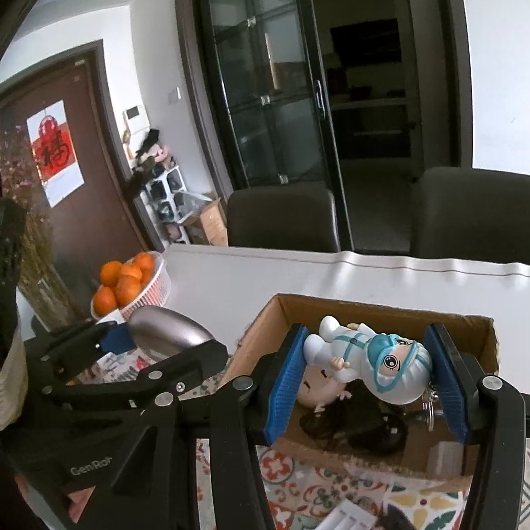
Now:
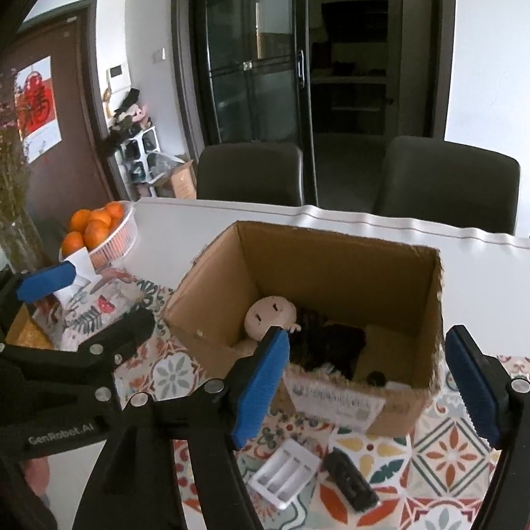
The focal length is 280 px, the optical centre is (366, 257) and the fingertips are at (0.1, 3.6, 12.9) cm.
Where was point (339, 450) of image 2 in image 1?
[393, 507]
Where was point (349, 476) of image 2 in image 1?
out of view
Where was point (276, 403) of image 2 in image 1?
[329, 467]
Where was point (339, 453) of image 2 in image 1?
[395, 511]
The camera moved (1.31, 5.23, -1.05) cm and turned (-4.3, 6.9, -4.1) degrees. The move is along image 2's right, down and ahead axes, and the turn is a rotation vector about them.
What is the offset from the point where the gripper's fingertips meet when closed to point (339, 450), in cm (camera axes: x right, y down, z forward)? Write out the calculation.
Match in image 1: (393, 507)
Lens distortion: too large to triangulate
Estimated depth ≈ 24.9 cm
Right of the camera ≈ -2.9 cm
Down from the camera ≈ 20.9 cm
From the fingertips = (right, down, depth) − fingertips = (-2.9, 20.9, 24.9) − (0.1, 3.6, 12.9) = (-3.0, 17.3, 12.0) cm
If I closed now, would that point be between the fingertips? no
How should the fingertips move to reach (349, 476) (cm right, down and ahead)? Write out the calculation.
Match in image 1: out of view, so can't triangulate
Estimated depth ≈ 20.4 cm
Right of the camera ≈ -1.5 cm
Down from the camera ≈ 20.6 cm
From the fingertips = (right, down, depth) − fingertips = (-1.5, 20.6, 20.4) − (0.1, 3.6, 12.9) = (-1.6, 17.0, 7.5) cm
If I closed now, would that point be between the fingertips? no
